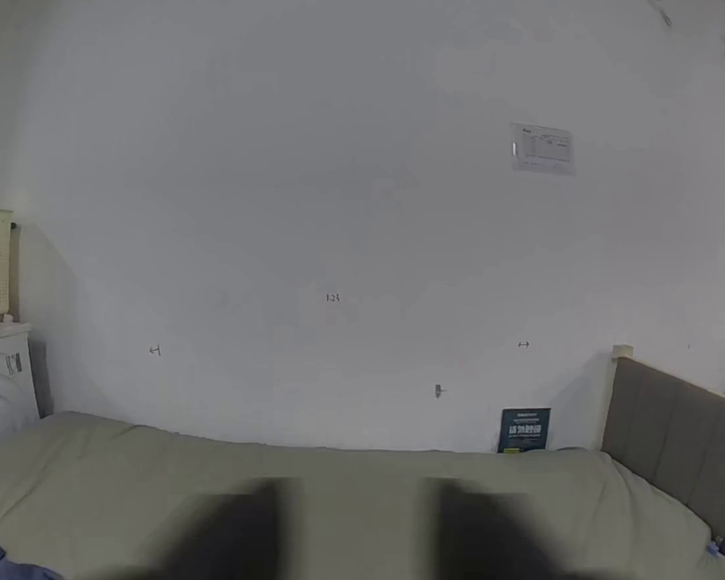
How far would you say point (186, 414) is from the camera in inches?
46.37

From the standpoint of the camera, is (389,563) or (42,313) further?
(42,313)

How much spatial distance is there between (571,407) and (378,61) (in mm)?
1324

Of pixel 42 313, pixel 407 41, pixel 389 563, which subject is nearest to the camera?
pixel 389 563

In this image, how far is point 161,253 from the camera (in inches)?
46.14

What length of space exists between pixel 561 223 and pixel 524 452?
2.499 feet

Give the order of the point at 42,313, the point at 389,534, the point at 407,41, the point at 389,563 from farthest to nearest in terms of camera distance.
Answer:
1. the point at 42,313
2. the point at 407,41
3. the point at 389,534
4. the point at 389,563

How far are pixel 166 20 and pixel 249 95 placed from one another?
0.61m

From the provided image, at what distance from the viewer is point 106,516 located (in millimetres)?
590

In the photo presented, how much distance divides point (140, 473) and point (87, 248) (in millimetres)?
895

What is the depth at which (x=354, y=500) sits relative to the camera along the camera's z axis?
78.5cm

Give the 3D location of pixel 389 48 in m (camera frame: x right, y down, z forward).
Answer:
(0.091, -0.819, 1.111)

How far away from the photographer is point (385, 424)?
3.736ft

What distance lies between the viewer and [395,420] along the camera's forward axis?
113.7 centimetres

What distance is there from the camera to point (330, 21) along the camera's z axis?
111.8 cm

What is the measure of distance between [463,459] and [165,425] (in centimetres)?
103.8

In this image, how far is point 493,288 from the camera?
3.654 ft

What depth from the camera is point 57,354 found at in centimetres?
121.7

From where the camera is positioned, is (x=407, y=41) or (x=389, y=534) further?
(x=407, y=41)

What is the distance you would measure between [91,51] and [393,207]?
154.1cm

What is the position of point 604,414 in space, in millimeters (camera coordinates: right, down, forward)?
(818, 400, 1042)

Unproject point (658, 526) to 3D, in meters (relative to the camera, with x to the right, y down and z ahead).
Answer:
(0.644, 0.487, 0.527)

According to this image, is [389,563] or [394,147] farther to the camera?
[394,147]
